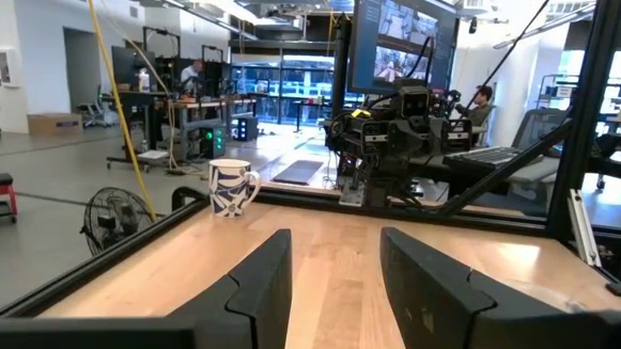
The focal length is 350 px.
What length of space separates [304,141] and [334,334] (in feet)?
16.30

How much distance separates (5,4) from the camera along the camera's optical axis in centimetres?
481.5

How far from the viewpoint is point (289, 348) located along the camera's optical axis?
1.113 ft

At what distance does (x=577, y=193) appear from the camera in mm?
660

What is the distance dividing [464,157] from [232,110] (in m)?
4.60

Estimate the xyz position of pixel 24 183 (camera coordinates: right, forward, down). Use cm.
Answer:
(-290.2, 339.7, 8.6)

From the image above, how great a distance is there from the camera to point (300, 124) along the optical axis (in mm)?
5378

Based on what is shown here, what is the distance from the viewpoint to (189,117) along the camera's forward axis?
4382 mm

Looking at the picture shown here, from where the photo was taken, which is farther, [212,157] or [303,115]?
[303,115]

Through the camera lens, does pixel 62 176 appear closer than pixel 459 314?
No

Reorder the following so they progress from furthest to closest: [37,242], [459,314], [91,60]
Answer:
[91,60] > [37,242] > [459,314]

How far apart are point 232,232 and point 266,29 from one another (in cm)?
545.3

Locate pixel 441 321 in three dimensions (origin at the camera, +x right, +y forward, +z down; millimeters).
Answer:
(26, 69, 29)

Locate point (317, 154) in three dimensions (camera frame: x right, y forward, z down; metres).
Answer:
(0.100, 4.792, -0.279)

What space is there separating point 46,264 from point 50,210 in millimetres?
1036

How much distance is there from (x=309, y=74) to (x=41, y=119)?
13.822 ft

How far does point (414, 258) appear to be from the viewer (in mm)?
82

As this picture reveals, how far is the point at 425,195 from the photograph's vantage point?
105.1 cm

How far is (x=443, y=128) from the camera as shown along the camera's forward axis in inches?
22.83

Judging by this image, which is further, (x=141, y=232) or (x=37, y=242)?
(x=37, y=242)

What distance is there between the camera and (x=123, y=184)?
3.57m

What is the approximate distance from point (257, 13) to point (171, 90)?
212.4 centimetres

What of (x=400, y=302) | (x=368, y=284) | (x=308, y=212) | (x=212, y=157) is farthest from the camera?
(x=212, y=157)
